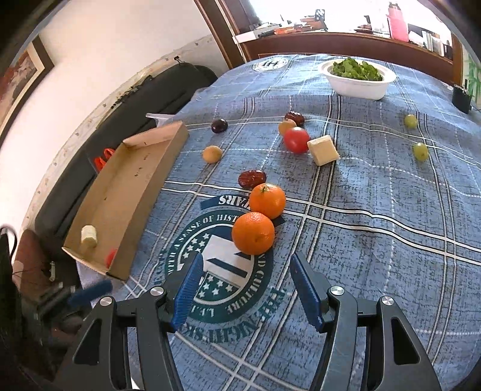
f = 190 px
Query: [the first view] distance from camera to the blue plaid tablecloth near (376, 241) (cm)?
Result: The blue plaid tablecloth near (376, 241) sits about 12.6 cm away.
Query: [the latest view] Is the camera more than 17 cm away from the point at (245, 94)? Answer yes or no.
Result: yes
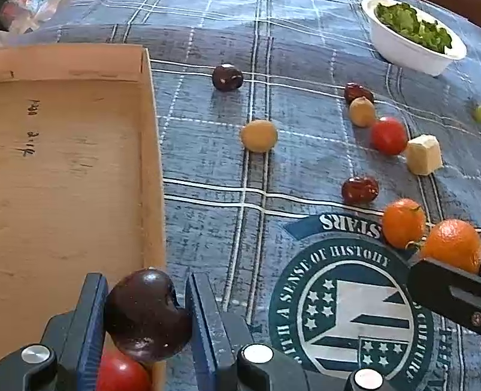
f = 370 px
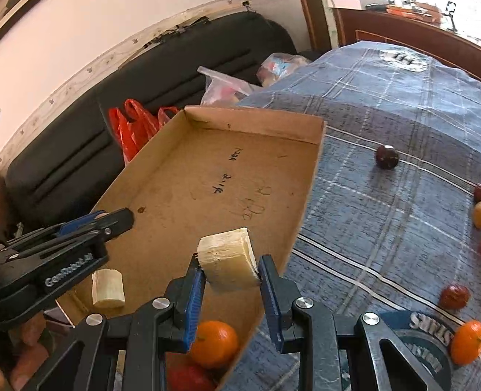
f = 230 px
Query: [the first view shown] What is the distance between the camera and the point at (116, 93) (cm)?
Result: Roughly 91.3 cm from the viewpoint.
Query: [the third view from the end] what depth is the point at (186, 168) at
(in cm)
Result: Depth: 28.2 cm.
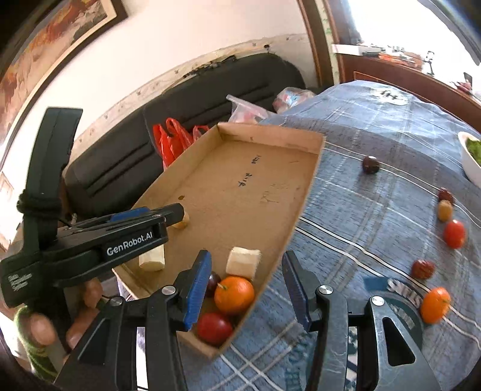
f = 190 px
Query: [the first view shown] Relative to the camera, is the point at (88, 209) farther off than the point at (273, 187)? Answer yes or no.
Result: yes
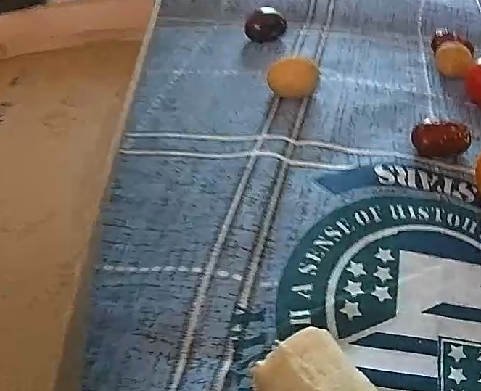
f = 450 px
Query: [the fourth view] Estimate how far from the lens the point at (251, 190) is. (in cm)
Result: Roughly 24.6 cm from the viewpoint.
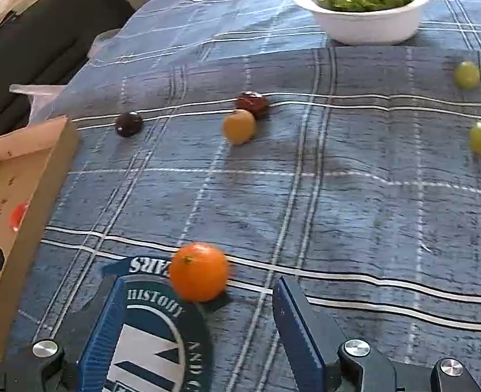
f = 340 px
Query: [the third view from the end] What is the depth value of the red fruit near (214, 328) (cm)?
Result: Depth: 12.9 cm.
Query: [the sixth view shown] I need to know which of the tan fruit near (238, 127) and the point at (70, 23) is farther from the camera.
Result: The point at (70, 23) is more distant.
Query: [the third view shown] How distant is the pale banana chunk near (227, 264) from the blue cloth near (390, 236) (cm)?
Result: Close to 14.8 cm.
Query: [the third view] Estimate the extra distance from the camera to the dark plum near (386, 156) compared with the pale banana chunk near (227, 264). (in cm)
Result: Roughly 9.3 cm farther from the camera.
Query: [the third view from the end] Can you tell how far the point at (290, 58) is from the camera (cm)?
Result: About 104.6 cm from the camera.
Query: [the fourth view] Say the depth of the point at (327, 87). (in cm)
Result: About 109.8 cm.
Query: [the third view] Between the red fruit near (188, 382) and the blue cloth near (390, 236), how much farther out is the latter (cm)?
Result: Just about 5.4 cm.
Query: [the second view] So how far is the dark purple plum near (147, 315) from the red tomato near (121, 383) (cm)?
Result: Roughly 7.1 cm.
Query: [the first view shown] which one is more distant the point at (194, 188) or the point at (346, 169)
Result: I think the point at (194, 188).
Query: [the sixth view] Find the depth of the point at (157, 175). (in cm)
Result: Somewhere near 28.0 cm.
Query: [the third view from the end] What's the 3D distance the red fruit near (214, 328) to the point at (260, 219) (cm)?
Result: They're about 12.8 cm apart.
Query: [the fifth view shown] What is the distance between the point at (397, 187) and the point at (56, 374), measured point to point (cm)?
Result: I get 15.6 cm.
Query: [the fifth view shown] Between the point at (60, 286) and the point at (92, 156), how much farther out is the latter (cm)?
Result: It's 5.6 cm deeper.
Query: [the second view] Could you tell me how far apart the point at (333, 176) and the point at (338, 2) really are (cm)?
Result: About 39.8 cm, straight-line.
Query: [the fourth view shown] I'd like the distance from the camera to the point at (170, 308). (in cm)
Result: The point at (170, 308) sits about 6.7 cm away.
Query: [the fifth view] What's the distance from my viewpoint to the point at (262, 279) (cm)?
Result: Maybe 15.9 cm.
